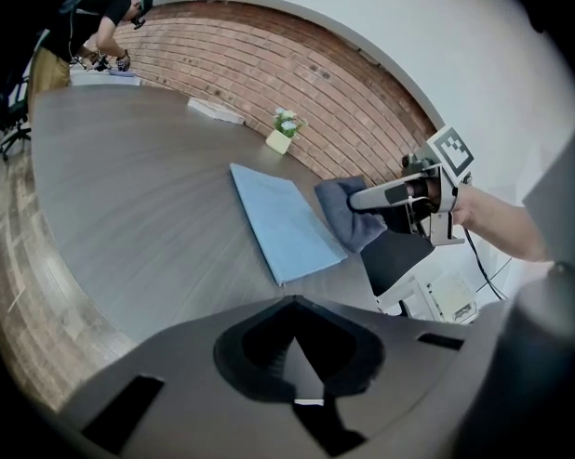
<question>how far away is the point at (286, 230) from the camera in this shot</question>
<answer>0.186 meters</answer>
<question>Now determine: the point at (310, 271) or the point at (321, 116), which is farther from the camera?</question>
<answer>The point at (321, 116)</answer>
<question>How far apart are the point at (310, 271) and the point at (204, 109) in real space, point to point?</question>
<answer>0.681 meters</answer>
